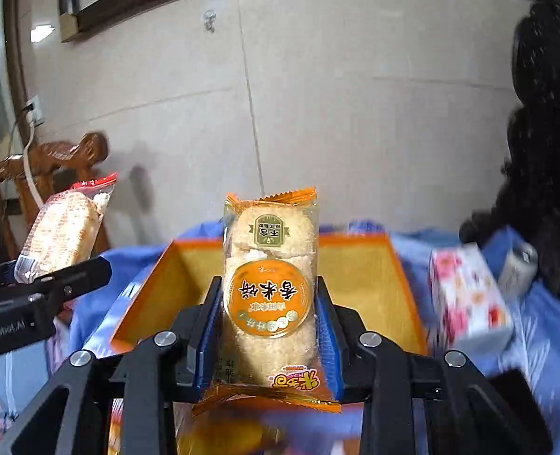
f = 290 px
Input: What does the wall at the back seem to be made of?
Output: Pale stone or tile panels
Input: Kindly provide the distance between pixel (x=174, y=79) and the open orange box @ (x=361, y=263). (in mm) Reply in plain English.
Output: Roughly 470 millimeters in a straight line.
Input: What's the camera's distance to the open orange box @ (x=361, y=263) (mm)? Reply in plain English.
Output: It's roughly 433 millimeters from the lens.
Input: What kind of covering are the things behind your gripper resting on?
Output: A rumpled blue covering
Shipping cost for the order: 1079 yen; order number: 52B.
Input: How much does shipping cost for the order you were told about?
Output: Shipping for the order costs 1079 yen.
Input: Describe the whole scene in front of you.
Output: You are holding a clear packet of round, pale rice crackers with an orange label between two dark gripper fingers. Behind it is an open box with orange edges, sitting among blue cloth or plastic, with a white and red patterned box to the right. Another gripper holds a similar packet at the left, in front of a carved wooden chair and a pale wall.
